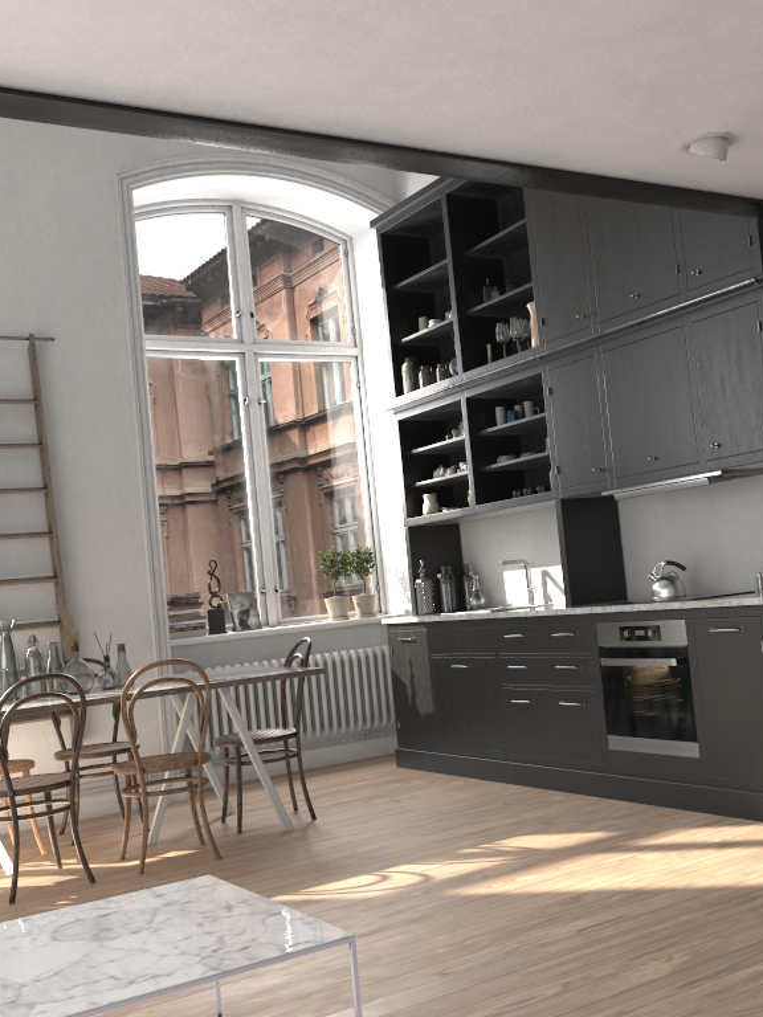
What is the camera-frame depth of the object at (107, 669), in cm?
578.4
